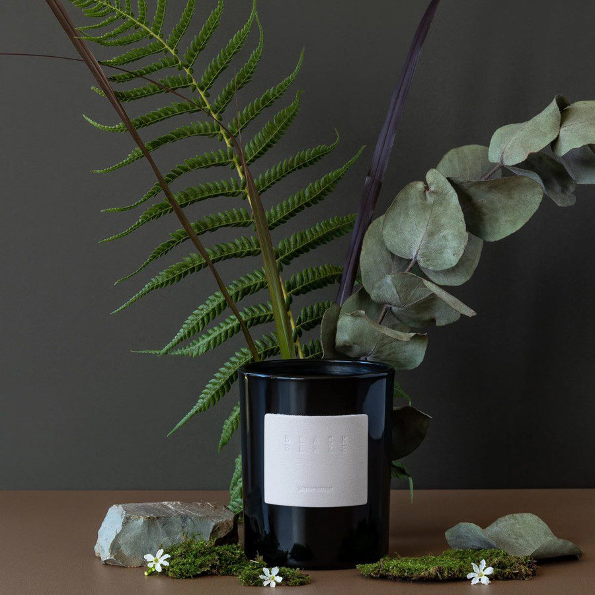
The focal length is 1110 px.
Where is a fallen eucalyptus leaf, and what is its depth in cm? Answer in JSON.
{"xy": [514, 537], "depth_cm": 56.1}
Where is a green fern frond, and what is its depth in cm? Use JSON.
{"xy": [250, 288], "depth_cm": 66.1}
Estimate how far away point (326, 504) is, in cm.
53.4
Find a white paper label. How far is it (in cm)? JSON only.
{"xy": [315, 461], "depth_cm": 53.3}
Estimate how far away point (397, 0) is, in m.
0.73
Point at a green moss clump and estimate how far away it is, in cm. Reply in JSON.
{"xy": [451, 566], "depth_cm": 53.2}
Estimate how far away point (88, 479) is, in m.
0.73
